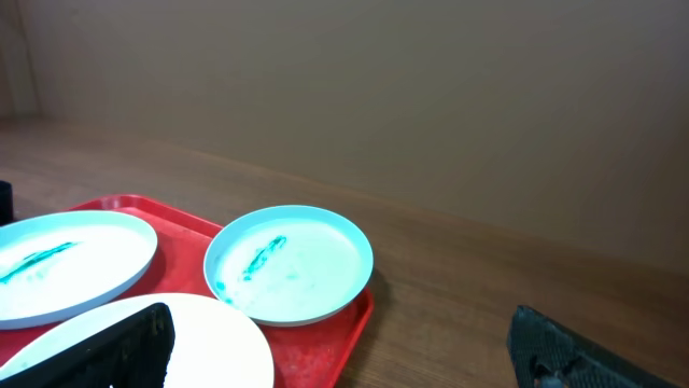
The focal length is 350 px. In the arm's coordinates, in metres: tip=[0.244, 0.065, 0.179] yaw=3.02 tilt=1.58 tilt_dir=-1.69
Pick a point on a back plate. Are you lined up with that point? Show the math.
Back plate: pixel (292, 262)
Spot straight below the gripper: below the image
Gap right in the image: about -0.037 m
Gap up in the image: about 0.267 m
Image right, in the arm's axes = (cos(yaw), sin(yaw)) = (cos(3.02), sin(3.02)) = (-0.993, 0.121)
Image up, in the arm's axes = (-sin(yaw), cos(yaw)) = (-0.121, -0.993)
Move = gap right * image right + gap up * image up = -0.037 * (-0.993, 0.121) + 0.267 * (-0.121, -0.993) = (0.004, -0.270) m
Goal = tip + move = (0.244, 0.065) + (0.004, -0.270) = (0.248, -0.205) m
Length of the move = sqrt(0.004^2 + (-0.270)^2) = 0.270 m
Lined up (within 0.02 m)? 0.270 >= 0.02, so no
